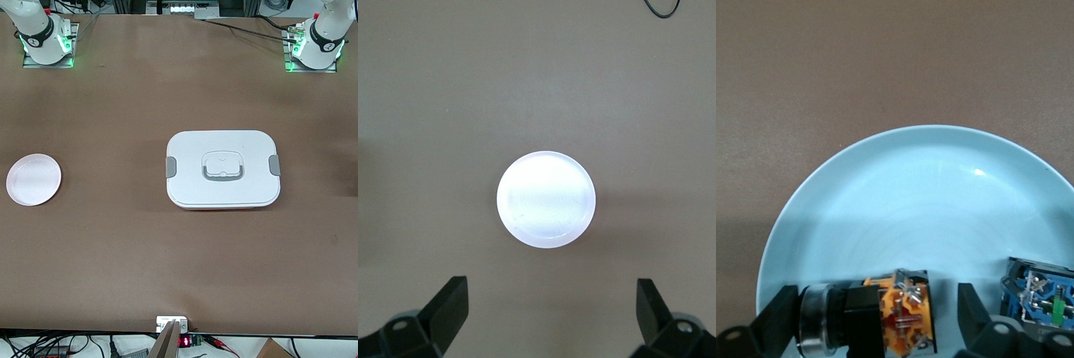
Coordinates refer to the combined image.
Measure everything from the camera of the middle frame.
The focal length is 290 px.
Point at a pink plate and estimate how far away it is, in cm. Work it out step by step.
Pixel: (546, 200)
Endpoints: (496, 199), (596, 199)
Size in the image = 596 - 496 = 100 px
True size ≈ 18.7 cm
Distance = focal length · true size / size in the image = 290 · 18.7 / 100 = 54.2 cm
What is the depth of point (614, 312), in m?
0.585
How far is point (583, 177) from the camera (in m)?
0.540
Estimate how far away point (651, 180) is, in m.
0.553
